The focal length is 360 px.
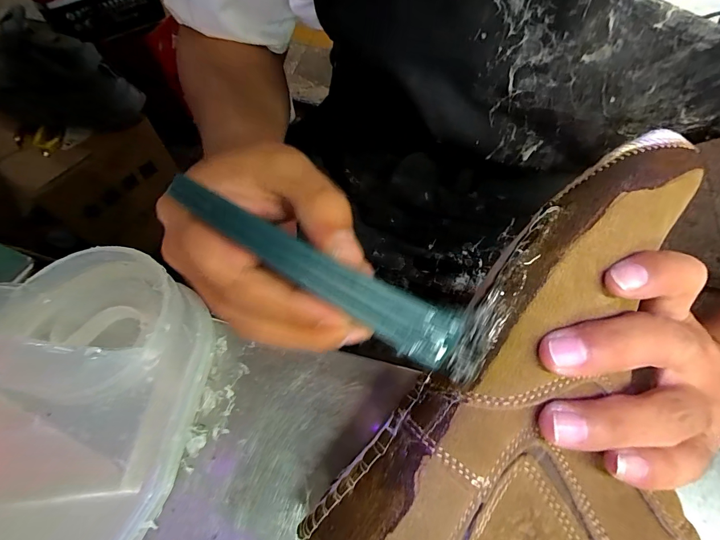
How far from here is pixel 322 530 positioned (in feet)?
0.515

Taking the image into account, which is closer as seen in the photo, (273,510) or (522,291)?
(522,291)

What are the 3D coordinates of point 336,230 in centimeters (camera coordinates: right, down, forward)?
(-1.0, -1.6, 14.9)

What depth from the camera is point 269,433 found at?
0.231 meters

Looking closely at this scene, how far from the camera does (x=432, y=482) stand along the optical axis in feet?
0.473

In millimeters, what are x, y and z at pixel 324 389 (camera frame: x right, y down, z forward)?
(-24, 81, 244)

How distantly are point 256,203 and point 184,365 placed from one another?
126 millimetres

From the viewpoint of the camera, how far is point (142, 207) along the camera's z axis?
81.6cm

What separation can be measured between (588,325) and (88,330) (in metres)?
0.269

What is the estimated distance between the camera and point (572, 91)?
0.629 feet

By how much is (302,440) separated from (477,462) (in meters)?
0.123

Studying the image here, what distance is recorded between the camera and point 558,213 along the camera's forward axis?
154 mm

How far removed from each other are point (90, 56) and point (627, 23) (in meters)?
0.758

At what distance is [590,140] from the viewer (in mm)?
222

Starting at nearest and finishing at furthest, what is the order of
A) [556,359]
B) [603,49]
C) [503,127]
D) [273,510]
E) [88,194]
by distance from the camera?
[556,359] → [603,49] → [273,510] → [503,127] → [88,194]

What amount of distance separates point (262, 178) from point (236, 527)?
0.201 m

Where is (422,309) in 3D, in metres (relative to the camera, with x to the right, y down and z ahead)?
(0.025, 0.015, 0.142)

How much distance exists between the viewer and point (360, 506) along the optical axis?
150 millimetres

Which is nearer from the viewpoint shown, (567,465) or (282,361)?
(567,465)

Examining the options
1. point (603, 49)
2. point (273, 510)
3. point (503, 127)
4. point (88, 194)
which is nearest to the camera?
point (603, 49)

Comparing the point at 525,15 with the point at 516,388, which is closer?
the point at 516,388

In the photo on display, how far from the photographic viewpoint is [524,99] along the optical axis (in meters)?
0.205

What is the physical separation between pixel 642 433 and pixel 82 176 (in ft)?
2.695
